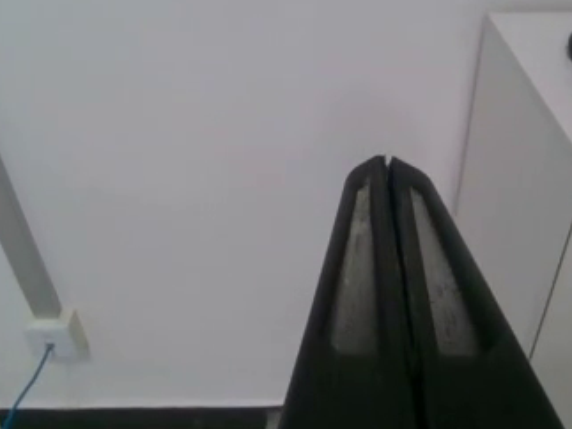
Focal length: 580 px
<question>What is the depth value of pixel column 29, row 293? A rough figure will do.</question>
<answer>75 cm</answer>
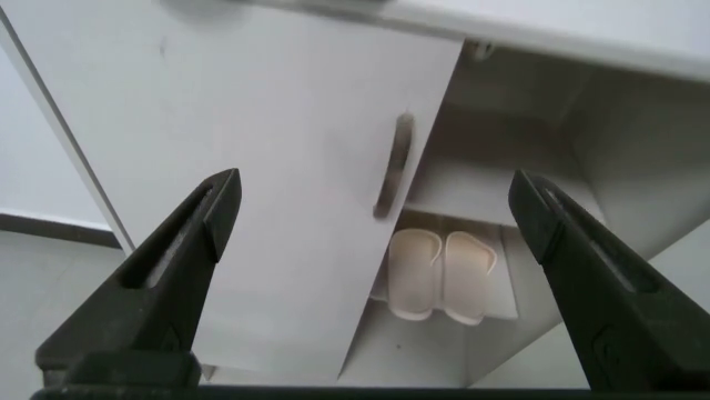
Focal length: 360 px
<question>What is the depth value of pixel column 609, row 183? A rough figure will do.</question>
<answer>39 cm</answer>
